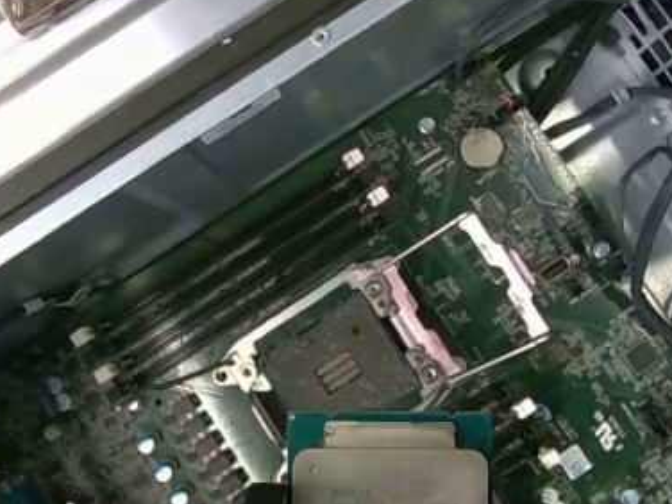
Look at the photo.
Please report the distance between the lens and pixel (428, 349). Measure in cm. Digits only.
32.3

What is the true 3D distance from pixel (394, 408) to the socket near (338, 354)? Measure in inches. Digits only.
1.4

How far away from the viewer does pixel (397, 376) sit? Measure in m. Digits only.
0.327

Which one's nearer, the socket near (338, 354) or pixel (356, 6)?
pixel (356, 6)

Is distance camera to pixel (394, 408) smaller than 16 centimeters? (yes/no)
no

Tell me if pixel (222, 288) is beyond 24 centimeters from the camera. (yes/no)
yes

